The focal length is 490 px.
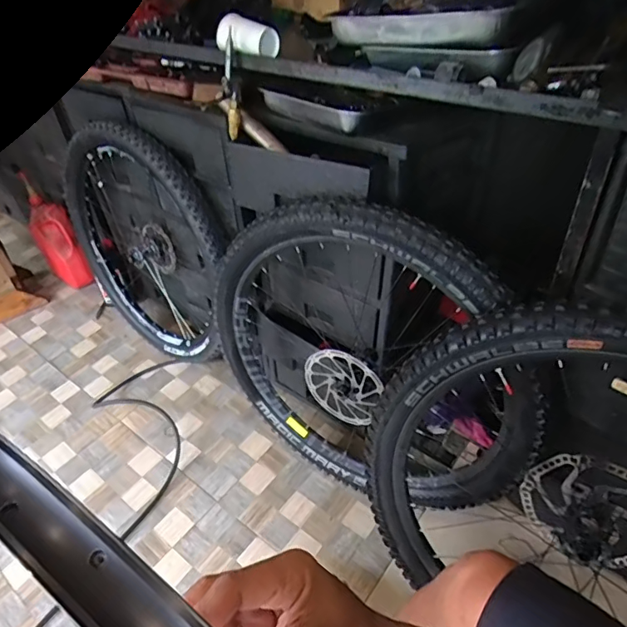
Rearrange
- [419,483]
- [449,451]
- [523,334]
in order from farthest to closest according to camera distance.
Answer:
1. [449,451]
2. [419,483]
3. [523,334]

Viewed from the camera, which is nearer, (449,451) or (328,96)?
(328,96)

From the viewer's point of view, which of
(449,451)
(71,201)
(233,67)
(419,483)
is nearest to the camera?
(233,67)

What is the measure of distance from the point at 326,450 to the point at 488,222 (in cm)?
64.7

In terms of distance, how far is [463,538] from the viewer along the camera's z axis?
3.525ft

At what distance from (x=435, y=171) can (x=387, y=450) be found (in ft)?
1.915

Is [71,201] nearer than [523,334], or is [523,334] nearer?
[523,334]

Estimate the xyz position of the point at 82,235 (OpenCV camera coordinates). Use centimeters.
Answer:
(-71.7, -24.1, 151.4)

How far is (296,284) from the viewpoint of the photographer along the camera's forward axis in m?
1.109

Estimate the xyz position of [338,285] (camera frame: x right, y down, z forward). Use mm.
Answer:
(51, -57, 1005)

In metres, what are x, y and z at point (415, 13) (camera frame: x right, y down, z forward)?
(0.129, -0.379, 0.616)

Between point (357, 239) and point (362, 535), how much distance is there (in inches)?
26.38

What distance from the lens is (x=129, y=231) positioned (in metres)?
1.468

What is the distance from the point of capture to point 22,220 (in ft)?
7.505

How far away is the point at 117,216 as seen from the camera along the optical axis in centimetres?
144.4

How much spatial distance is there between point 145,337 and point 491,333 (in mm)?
1193

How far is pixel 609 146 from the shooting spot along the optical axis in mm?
583

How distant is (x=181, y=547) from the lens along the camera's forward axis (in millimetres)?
1076

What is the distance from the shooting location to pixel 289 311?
115.9 cm

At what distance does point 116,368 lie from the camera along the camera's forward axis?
150.7 cm

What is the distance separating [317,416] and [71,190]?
37.84 inches

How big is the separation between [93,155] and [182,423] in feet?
2.443

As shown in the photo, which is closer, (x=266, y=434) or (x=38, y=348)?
(x=266, y=434)
